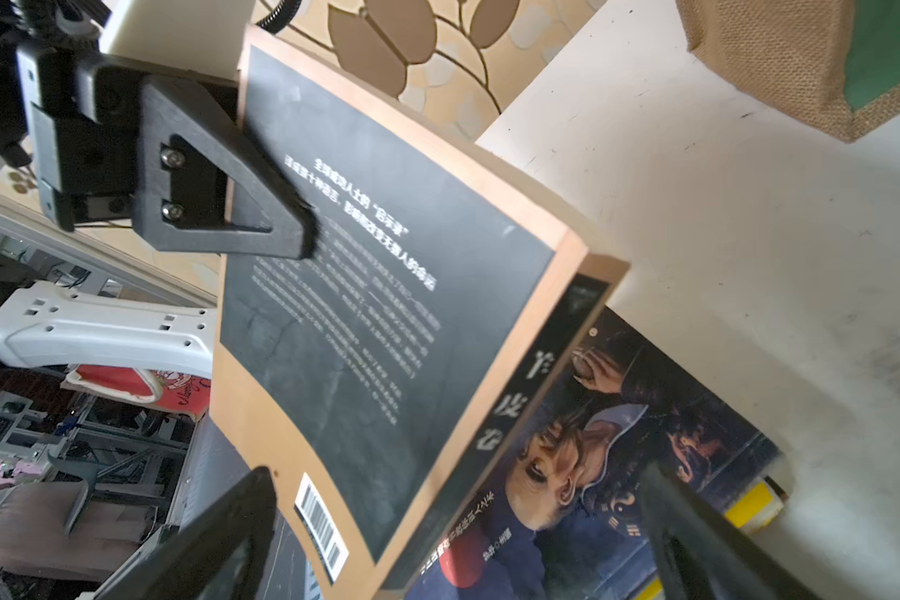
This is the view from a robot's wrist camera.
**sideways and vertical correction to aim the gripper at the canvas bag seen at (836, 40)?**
Go 0.214 m right and 0.110 m up.

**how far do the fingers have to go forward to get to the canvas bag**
Something like 0.176 m.

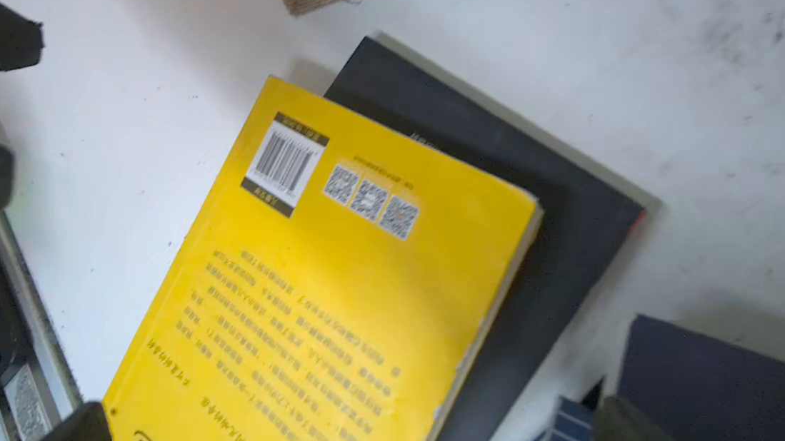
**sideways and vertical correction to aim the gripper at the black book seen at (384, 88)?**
Go 0.020 m right and 0.011 m up.

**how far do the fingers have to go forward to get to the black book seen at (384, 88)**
Something like 0.165 m.

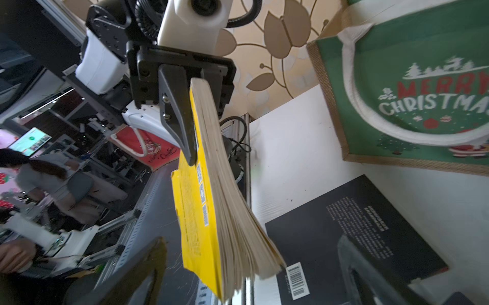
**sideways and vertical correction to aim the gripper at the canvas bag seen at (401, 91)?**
Go 0.204 m right and 0.050 m up.

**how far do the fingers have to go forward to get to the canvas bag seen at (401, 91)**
Something like 0.178 m.

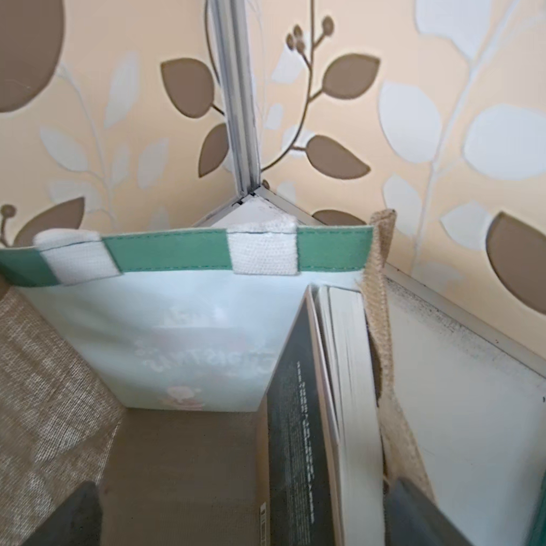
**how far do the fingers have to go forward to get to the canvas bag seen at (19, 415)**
Something like 0.127 m.

